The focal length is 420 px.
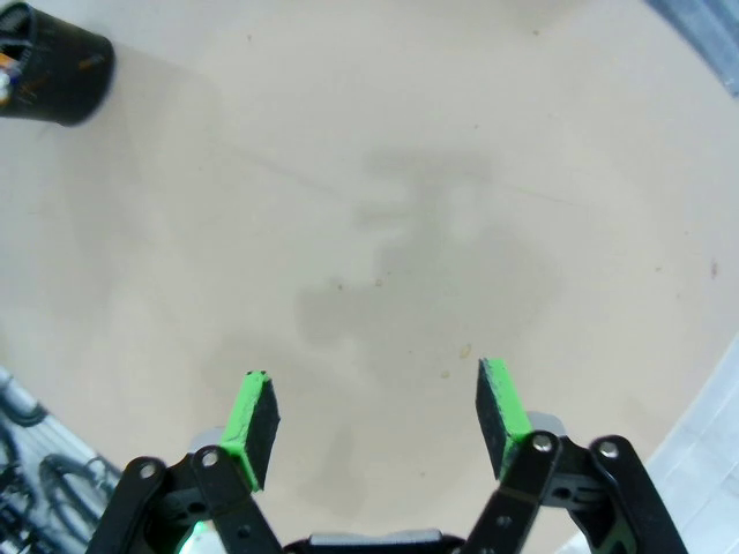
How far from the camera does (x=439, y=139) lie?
0.260 metres

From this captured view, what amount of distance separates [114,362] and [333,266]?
0.207m

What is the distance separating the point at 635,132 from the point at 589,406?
219 mm

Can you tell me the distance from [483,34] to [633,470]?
0.270 m

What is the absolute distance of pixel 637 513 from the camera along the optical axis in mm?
66

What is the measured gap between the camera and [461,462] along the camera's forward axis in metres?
0.313

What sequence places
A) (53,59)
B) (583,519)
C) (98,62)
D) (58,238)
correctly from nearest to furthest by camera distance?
(583,519) < (53,59) < (98,62) < (58,238)

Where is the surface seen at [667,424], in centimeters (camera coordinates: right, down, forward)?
(27.9, 13.0, 30.6)

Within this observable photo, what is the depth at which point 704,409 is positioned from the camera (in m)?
0.308

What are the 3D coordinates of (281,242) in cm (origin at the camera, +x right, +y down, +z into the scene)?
(-6.0, -2.9, 27.8)

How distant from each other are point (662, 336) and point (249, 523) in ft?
1.117

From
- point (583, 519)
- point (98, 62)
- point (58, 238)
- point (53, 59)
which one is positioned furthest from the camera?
point (58, 238)

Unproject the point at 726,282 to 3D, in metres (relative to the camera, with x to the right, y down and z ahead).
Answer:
(0.316, -0.003, 0.273)

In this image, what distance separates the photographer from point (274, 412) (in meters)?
0.140

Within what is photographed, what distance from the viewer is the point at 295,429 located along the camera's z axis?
0.309m

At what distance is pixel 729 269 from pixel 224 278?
16.55 inches

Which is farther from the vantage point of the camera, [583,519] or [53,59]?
[53,59]

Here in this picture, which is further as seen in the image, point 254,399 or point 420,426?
point 420,426

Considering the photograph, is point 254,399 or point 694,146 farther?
point 694,146

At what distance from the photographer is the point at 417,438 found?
0.308 metres

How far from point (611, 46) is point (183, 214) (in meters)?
0.339

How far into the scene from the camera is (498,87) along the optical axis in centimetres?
25.0

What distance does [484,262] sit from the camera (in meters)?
0.277
